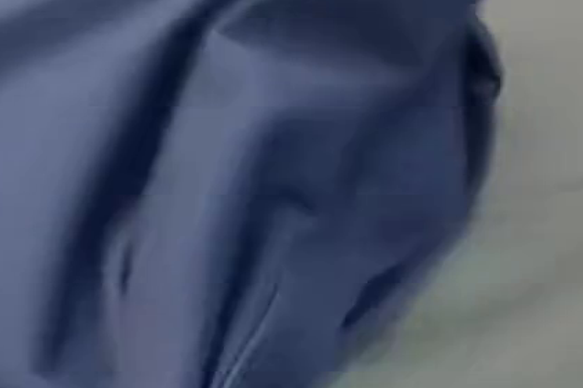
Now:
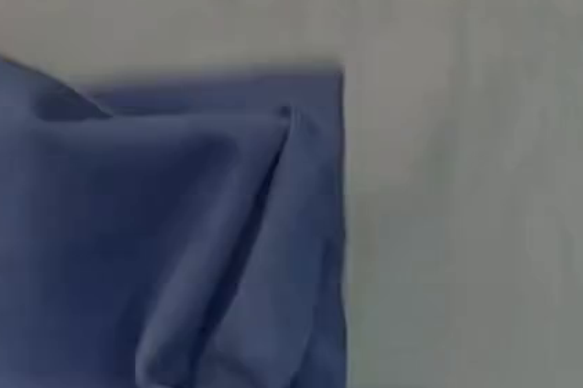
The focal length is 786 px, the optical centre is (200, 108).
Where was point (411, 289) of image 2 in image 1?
out of view
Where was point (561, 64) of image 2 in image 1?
out of view
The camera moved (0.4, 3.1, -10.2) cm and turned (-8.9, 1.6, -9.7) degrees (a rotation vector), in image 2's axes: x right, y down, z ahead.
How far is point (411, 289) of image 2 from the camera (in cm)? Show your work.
In image 1: out of view, so can't triangulate
Estimated depth ≈ 19.0 cm
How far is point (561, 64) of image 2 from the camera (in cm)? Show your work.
In image 1: out of view, so can't triangulate
Estimated depth ≈ 23.2 cm
